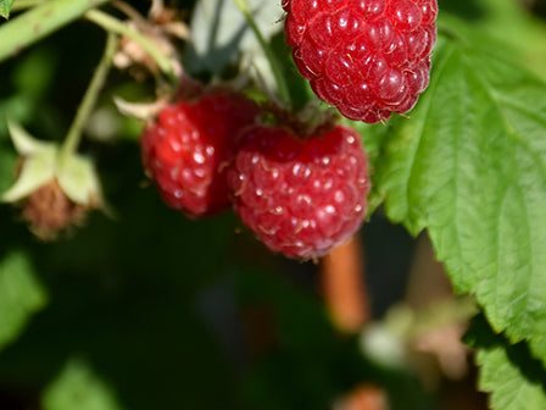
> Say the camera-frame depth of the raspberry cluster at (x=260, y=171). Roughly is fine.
206 mm
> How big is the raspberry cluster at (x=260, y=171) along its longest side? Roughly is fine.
32 mm
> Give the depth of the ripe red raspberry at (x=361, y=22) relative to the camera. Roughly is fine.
180 mm
